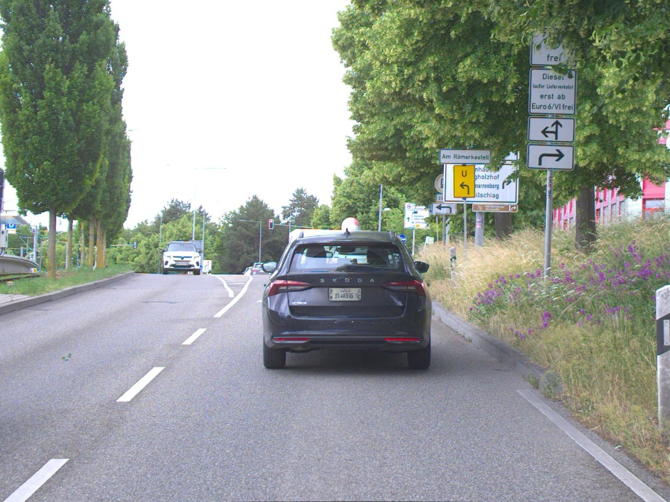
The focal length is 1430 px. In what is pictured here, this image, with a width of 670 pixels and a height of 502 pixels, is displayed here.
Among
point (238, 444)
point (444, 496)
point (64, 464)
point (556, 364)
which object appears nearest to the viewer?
point (444, 496)

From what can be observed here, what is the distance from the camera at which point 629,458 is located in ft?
31.1

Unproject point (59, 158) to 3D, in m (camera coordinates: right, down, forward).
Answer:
(-8.05, -2.69, 42.03)

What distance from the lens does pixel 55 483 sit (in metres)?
8.49

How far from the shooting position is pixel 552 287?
16951mm

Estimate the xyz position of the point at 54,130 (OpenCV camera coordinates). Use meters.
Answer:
(-8.16, -3.48, 41.74)

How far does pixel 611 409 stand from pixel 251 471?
131 inches

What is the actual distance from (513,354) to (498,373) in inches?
42.1

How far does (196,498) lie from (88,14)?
35.7 metres

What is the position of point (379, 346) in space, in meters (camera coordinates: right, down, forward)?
(0.42, 0.91, 13.76)

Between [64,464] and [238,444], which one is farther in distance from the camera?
[238,444]

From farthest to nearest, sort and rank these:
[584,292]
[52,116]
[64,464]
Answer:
[52,116] → [584,292] → [64,464]

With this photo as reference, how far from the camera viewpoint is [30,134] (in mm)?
42156

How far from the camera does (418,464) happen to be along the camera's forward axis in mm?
9151

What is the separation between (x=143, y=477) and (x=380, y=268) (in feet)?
17.8

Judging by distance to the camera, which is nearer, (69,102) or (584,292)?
(584,292)

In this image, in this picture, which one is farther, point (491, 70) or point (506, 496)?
point (491, 70)

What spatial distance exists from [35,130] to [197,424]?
105 ft

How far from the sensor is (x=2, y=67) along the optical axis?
38.5m

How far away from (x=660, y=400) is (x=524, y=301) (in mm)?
6396

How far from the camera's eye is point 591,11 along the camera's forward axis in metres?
13.1

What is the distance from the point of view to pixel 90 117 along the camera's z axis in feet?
138

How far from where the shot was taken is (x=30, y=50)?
4197 cm
